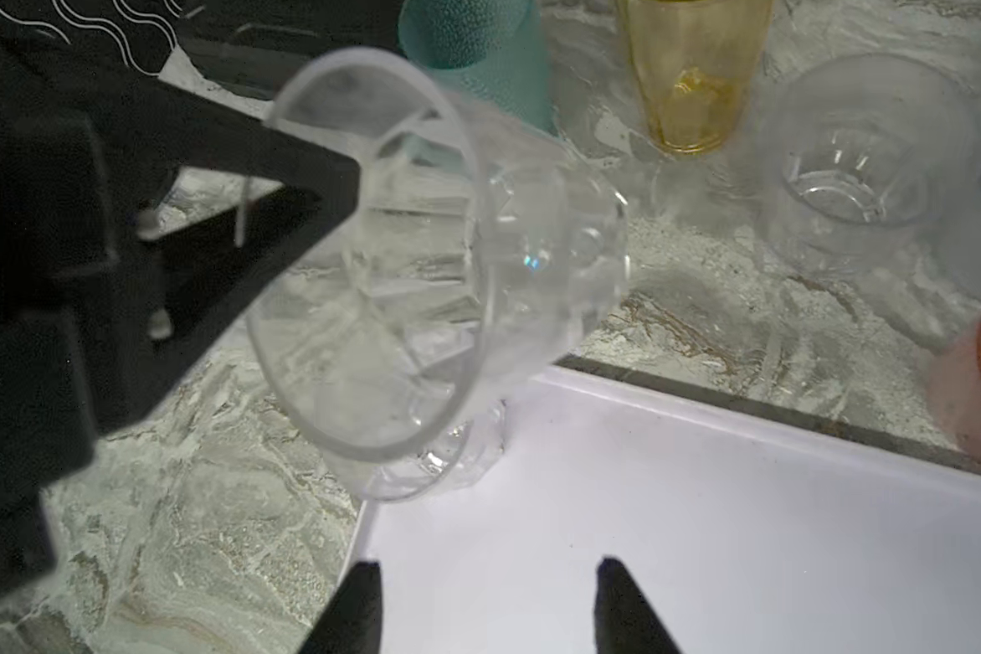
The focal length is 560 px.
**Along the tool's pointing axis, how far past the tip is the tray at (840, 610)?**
11.0 cm or so.

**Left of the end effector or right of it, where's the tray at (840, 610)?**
Going by the photo, right.

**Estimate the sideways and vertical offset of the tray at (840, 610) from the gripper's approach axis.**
Move the gripper 16.3 cm right and 16.2 cm down.

